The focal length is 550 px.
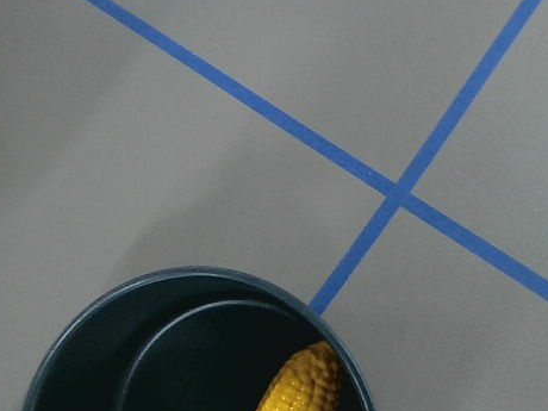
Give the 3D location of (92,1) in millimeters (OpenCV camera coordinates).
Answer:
(-136, -152, 413)

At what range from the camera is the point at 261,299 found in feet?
1.089

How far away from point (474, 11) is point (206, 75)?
0.597 ft

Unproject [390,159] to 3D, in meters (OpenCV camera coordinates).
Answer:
(0.073, -0.029, 0.346)

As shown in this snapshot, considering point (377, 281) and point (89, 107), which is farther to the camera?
point (89, 107)

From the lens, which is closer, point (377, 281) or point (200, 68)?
point (377, 281)

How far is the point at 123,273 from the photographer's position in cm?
36.0

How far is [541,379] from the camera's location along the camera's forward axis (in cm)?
30.2

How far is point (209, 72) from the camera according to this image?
38.2cm

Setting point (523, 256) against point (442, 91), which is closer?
point (523, 256)

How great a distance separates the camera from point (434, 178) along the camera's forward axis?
33.8 cm

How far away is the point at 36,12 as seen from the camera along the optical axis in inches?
16.55

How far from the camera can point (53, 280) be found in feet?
1.207

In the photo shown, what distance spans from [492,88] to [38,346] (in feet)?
1.099

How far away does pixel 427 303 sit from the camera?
0.322m

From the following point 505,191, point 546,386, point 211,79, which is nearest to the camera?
point 546,386

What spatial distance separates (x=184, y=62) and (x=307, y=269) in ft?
0.559

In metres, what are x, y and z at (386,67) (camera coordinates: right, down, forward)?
(0.073, -0.090, 0.360)

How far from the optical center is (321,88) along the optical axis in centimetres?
36.5

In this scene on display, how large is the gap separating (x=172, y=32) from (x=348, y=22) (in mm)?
125

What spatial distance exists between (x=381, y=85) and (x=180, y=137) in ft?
0.454

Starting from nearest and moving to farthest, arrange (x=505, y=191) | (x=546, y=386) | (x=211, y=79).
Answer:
(x=546, y=386) < (x=505, y=191) < (x=211, y=79)

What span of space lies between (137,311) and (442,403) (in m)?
0.179
